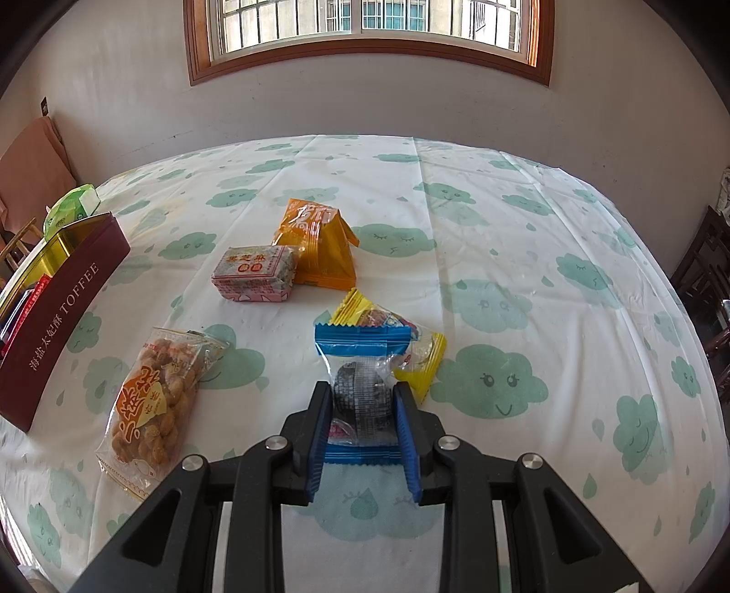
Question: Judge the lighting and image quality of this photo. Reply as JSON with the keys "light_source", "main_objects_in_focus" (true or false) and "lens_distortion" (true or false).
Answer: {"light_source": "daylight", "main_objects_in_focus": true, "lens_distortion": true}

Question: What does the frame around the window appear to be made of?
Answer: Brown wood

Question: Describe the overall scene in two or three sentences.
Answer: A black two-fingered gripper reaches over a table covered with a white cloth printed with green clouds, and its jaws are at a small clear packet with blue ends. Other wrapped snacks lie nearby, and a dark maroon box sits at the left edge. Behind the table is a plain pale wall with a barred window.

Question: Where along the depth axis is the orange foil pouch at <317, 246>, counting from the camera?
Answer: Estimated at 0.172 m.

